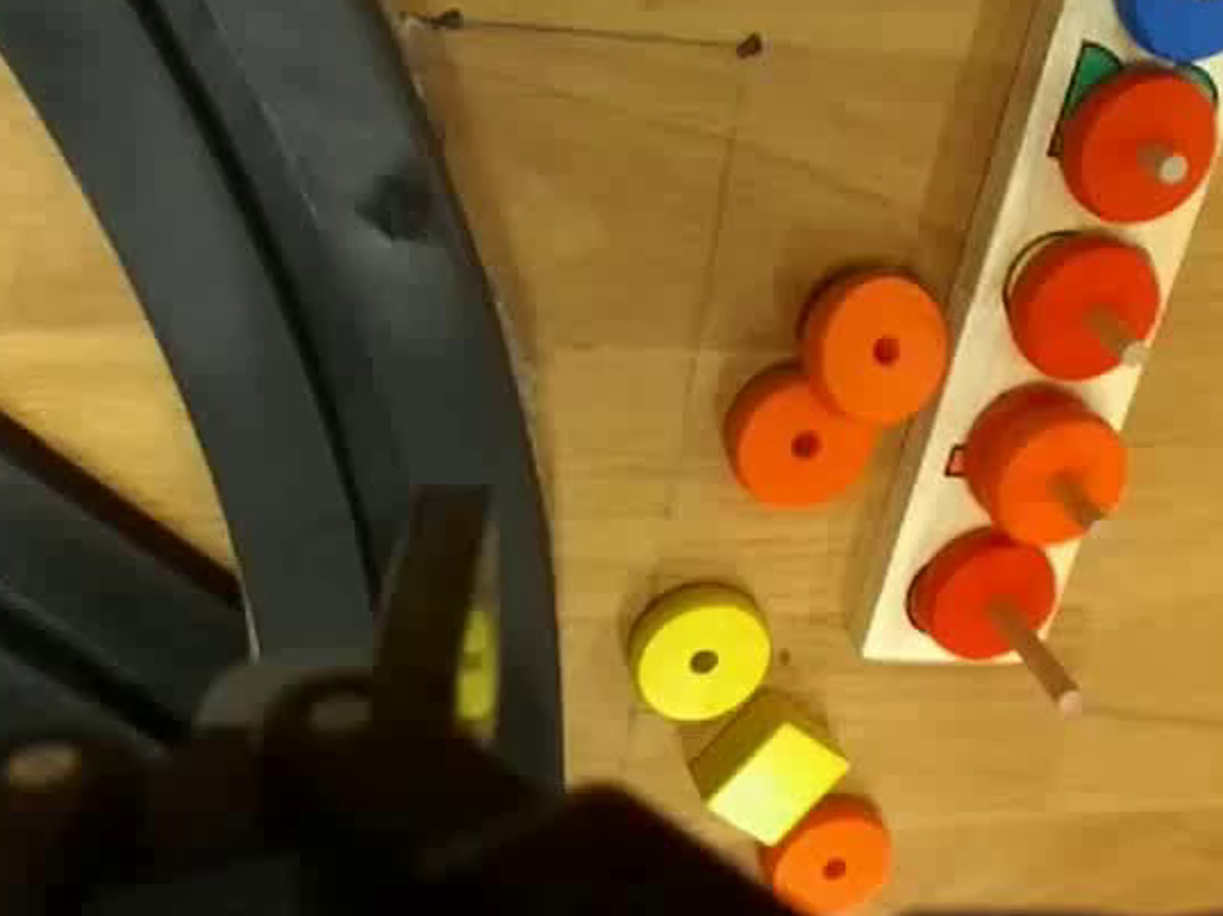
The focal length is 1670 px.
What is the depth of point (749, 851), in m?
0.474
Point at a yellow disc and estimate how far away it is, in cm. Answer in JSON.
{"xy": [703, 635], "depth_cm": 42.6}
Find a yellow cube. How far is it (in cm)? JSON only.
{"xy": [764, 771], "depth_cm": 44.1}
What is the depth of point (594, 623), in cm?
42.8
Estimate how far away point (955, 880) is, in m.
0.502
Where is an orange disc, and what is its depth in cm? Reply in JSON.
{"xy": [874, 339], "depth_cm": 39.5}
